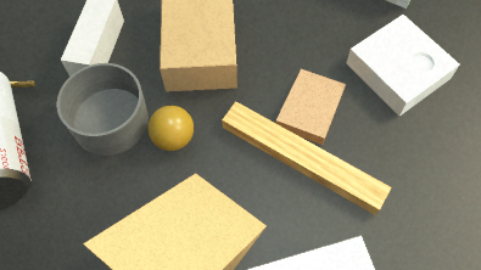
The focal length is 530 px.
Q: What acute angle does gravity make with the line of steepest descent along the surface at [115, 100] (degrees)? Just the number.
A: 90
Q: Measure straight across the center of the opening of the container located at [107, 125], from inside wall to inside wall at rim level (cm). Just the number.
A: 6.8
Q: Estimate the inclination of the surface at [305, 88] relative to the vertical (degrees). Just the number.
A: 78
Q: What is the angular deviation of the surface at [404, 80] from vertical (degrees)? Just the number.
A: 90
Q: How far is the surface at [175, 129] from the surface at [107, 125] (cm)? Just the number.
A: 7.7
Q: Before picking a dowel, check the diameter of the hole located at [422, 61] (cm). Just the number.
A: 2.2
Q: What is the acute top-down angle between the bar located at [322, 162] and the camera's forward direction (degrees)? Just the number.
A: 56
